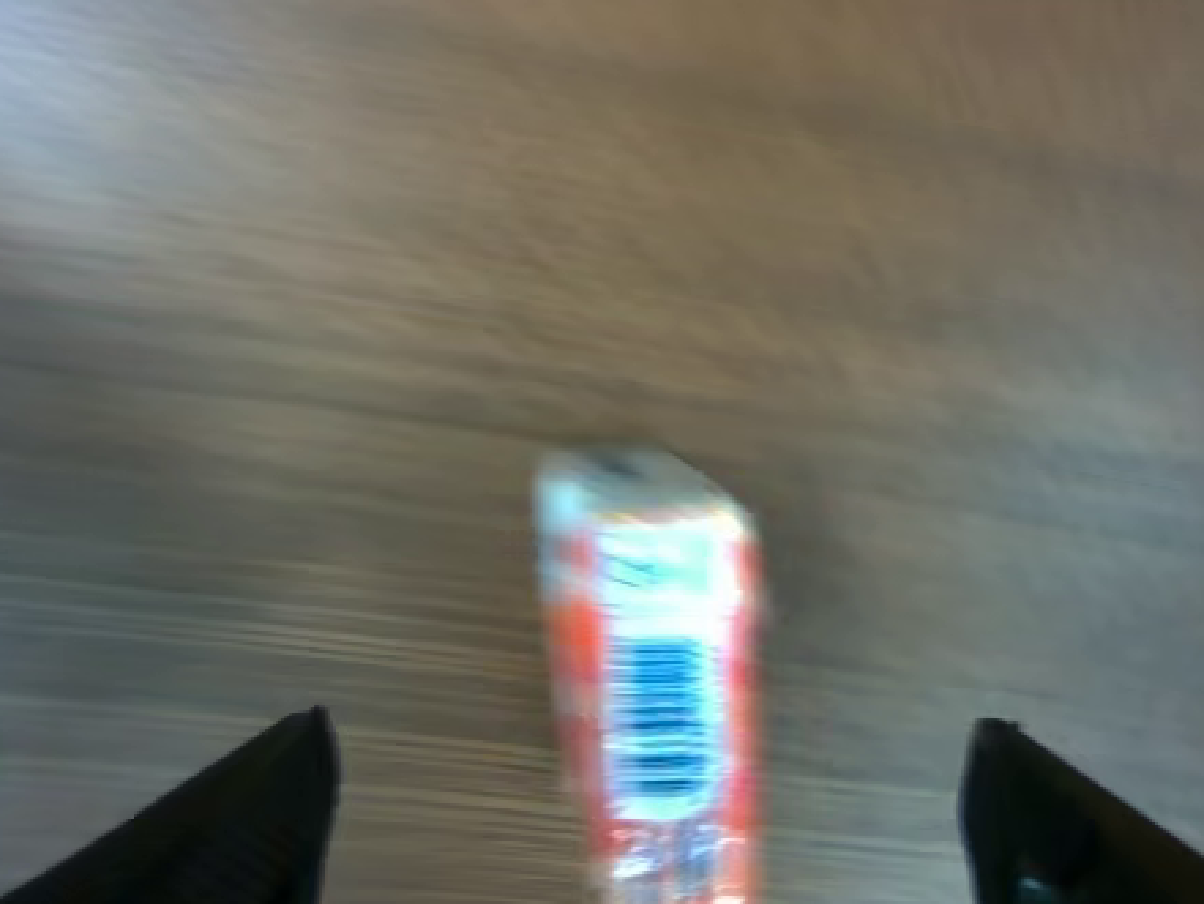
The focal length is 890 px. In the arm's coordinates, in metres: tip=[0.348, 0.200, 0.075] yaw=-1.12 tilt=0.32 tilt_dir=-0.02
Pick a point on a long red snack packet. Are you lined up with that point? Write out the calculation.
Long red snack packet: pixel (648, 550)
Where the gripper would land: (618, 653)
Gap right in the image ≈ 0.004 m
Gap up in the image ≈ 0.015 m
Image right, in the arm's axes = (cos(yaw), sin(yaw)) = (cos(-1.12), sin(-1.12)) = (0.436, -0.900)
Image up, in the arm's axes = (-sin(yaw), cos(yaw)) = (0.900, 0.436)
Move = gap right * image right + gap up * image up = 0.004 * (0.436, -0.900) + 0.015 * (0.900, 0.436) = (0.015, 0.003) m
Target = tip + move = (0.348, 0.200) + (0.015, 0.003) = (0.363, 0.203) m
Length of the move = sqrt(0.015^2 + 0.003^2) = 0.015 m
Lined up (within 0.02 m)? 0.015 < 0.02, so yes
